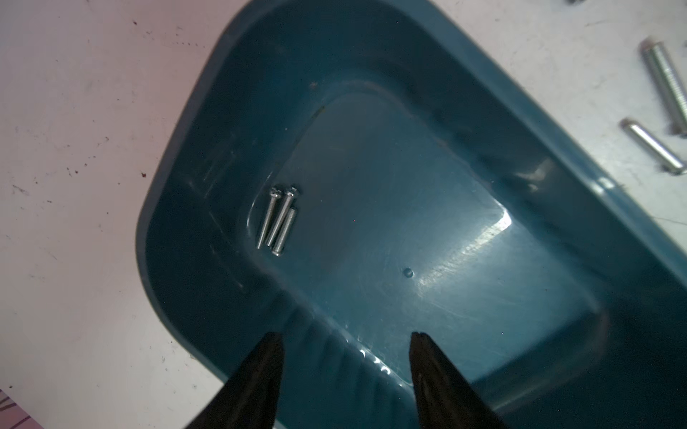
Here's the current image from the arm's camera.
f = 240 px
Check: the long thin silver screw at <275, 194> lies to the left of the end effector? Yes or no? Yes
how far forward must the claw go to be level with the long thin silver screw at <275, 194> 75 millimetres
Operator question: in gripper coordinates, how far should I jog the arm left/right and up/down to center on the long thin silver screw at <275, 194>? Left: 42 millimetres and up: 29 millimetres
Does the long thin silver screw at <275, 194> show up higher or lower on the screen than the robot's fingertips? Higher
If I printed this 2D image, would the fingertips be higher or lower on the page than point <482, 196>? Lower
